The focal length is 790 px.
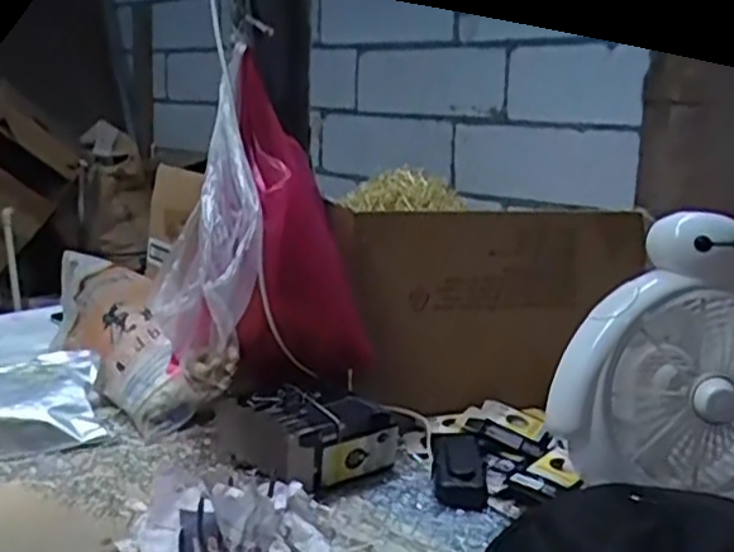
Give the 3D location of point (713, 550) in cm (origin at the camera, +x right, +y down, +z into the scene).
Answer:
(23.1, 18.3, 52.5)

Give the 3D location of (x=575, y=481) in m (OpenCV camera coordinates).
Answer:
(0.189, 0.187, 0.714)

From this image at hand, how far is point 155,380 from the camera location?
34.98 inches

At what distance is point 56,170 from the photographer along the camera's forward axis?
266.4 centimetres

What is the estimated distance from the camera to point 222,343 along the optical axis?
77.4 cm

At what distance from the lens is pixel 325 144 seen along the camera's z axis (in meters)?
2.92

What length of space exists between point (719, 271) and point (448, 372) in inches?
13.87

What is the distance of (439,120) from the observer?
7.501 ft

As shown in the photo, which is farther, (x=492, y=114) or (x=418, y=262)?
(x=492, y=114)

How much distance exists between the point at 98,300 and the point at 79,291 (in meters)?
0.06

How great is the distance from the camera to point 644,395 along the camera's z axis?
27.57 inches

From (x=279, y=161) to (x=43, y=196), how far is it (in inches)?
84.72

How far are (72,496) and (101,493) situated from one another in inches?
1.02

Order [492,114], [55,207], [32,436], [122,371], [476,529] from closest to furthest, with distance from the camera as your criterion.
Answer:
[476,529]
[32,436]
[122,371]
[492,114]
[55,207]

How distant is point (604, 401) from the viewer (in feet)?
2.31

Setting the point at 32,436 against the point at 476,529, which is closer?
the point at 476,529

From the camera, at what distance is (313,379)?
0.80 m

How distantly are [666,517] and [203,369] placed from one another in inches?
17.33

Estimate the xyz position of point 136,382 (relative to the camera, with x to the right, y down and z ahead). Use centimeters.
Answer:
(-26.5, 12.3, 90.4)

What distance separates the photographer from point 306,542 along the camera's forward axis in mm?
651

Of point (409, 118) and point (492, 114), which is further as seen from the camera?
point (409, 118)

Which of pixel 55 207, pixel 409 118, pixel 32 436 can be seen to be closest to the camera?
pixel 32 436

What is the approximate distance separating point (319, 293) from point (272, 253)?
0.07 m
